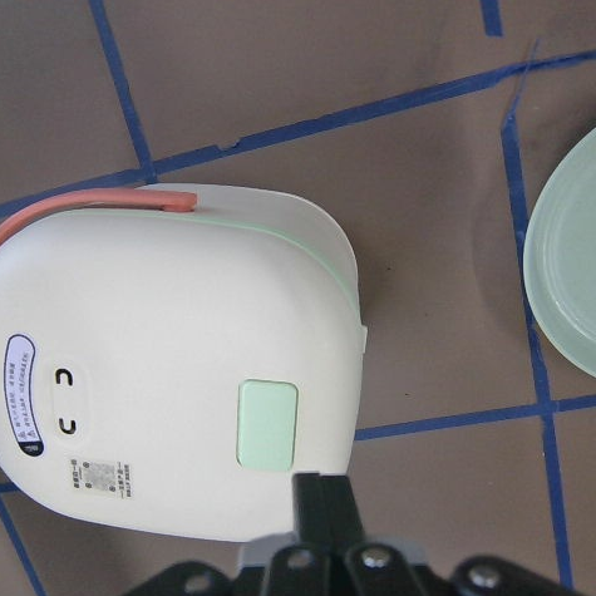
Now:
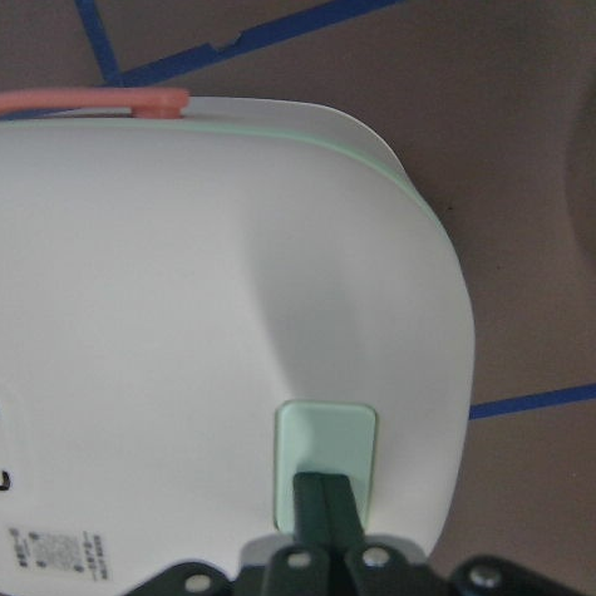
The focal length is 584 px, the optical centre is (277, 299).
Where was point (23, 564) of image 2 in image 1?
[76, 485]
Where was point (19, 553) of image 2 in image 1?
[75, 477]
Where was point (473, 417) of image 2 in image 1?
[409, 431]
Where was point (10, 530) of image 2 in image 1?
[71, 460]
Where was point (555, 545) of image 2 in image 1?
[477, 543]
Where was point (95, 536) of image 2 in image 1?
[126, 465]
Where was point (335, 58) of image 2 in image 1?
[306, 160]
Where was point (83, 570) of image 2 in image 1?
[115, 489]
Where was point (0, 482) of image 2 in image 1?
[69, 428]
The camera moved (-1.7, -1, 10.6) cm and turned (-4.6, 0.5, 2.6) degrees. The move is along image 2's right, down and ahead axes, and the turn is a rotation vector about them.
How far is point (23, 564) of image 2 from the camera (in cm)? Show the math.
In image 1: (76, 485)
Lens distortion: small
With the camera's turn undone = (76, 485) rotated by (4.6, -0.5, -2.6) degrees = (82, 444)
Shift in y = 444 - 564 = -120 px
Pixels from centre = 444 - 299 = 145 px
Depth = (focal length * move down - pixels from centre * move ahead) / shift = (584 * (-1) - 145 * 10.6) / (-120) = (-584 - 1537) / (-120) = -2121 / (-120) = 17.7 cm
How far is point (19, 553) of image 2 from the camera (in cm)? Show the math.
In image 1: (75, 477)
Lens distortion: small
With the camera's turn undone = (75, 477) rotated by (4.6, -0.5, -2.6) degrees = (81, 436)
Shift in y = 436 - 553 = -117 px
Pixels from centre = 436 - 299 = 137 px
Depth = (focal length * move down - pixels from centre * move ahead) / shift = (584 * (-1) - 137 * 10.6) / (-117) = (-584 - 1452.2) / (-117) = -2036.2 / (-117) = 17.4 cm
